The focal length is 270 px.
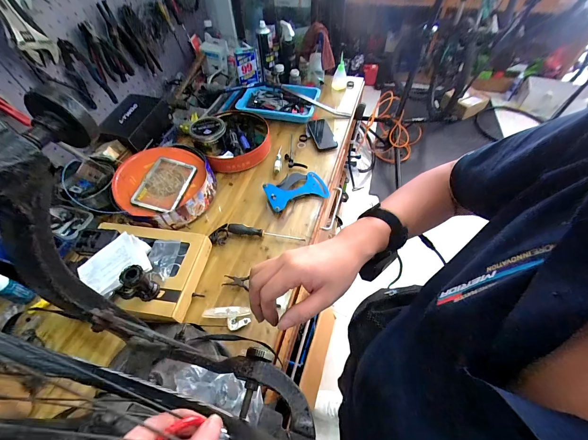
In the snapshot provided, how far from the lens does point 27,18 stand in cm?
59.2

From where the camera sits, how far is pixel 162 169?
2.720 feet

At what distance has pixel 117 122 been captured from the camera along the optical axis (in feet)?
2.823

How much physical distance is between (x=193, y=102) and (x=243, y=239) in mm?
674

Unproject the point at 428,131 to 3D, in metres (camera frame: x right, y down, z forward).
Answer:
(1.218, -0.798, 2.424)

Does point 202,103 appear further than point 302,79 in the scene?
No

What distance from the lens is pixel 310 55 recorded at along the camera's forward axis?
1.359 m

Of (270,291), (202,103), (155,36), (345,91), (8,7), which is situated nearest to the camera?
(270,291)

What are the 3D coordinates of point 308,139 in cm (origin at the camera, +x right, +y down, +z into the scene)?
(5.9, -31.7, 105.3)

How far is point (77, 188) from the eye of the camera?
781 millimetres

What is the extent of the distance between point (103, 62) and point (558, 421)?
1.135m

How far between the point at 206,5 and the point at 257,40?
0.702 feet

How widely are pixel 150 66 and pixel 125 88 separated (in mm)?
164

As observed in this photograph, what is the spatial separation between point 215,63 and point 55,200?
2.632 ft

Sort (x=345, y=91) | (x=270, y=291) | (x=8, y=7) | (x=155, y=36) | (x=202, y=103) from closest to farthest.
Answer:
(x=270, y=291) < (x=8, y=7) < (x=155, y=36) < (x=202, y=103) < (x=345, y=91)

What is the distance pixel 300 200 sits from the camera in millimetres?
854

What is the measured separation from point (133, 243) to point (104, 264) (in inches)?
2.89

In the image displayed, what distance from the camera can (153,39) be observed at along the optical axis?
961 mm

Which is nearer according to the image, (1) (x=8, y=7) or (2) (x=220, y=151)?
(1) (x=8, y=7)

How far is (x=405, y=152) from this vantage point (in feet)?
7.310

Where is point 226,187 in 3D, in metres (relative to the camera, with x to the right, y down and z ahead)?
(-0.228, -0.109, 0.904)

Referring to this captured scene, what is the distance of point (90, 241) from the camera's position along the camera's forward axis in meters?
0.688

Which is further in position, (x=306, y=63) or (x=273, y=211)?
(x=306, y=63)
